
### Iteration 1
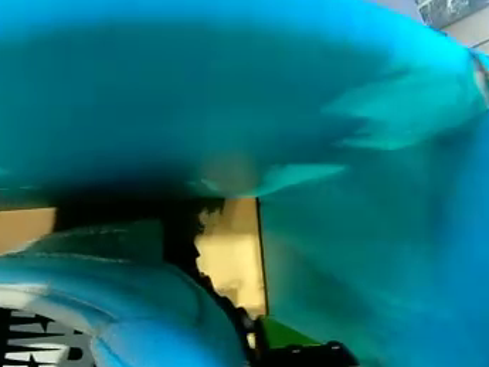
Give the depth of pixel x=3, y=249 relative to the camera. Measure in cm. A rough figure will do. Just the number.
12

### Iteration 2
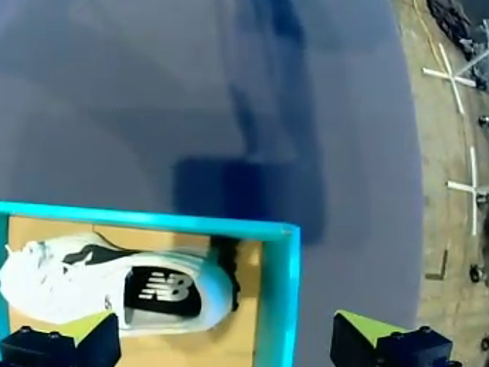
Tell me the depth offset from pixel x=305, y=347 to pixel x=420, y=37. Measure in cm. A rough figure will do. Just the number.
105
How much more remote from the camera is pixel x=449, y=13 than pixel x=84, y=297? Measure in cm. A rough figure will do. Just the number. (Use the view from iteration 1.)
108
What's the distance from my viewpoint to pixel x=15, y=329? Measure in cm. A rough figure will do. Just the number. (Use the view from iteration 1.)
8
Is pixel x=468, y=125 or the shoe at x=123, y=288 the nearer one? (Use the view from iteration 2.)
shoe at x=123, y=288
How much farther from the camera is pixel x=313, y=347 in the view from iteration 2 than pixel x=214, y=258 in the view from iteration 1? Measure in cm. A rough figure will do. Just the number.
19
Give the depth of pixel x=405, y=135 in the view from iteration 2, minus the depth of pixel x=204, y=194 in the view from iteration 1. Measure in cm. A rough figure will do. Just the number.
26
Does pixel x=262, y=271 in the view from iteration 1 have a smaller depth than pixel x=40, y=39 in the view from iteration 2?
Yes
